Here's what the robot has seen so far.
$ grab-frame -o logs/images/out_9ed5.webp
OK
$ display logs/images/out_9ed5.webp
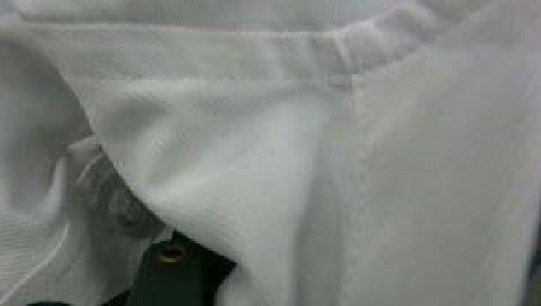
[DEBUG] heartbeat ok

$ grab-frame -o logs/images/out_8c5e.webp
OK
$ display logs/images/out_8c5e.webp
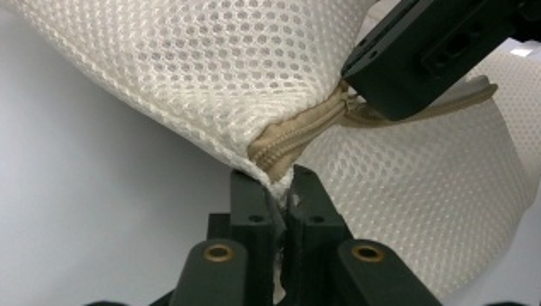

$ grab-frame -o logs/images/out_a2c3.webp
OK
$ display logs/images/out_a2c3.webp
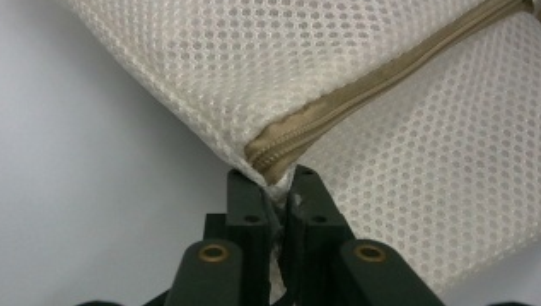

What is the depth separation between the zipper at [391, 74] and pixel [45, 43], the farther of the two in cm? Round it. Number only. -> 8
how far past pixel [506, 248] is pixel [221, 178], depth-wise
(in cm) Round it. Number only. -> 6
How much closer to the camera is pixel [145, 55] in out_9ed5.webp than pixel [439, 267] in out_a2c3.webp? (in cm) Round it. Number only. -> 2
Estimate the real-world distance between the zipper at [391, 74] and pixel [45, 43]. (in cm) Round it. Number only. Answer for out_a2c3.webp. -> 19
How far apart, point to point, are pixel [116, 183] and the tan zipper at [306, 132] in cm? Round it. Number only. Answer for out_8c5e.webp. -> 11
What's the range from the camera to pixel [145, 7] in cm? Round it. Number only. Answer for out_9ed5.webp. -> 8
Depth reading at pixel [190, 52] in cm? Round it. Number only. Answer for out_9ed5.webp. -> 8
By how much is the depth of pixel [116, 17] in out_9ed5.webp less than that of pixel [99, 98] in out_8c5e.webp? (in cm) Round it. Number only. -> 13
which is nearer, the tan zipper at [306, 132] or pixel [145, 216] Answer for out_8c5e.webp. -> tan zipper at [306, 132]
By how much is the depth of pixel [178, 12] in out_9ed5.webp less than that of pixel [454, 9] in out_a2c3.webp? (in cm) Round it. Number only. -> 7
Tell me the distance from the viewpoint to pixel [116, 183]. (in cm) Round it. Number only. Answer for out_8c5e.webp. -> 17
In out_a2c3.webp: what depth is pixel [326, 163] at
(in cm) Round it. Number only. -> 12
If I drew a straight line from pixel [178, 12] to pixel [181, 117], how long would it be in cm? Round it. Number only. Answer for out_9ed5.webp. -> 2
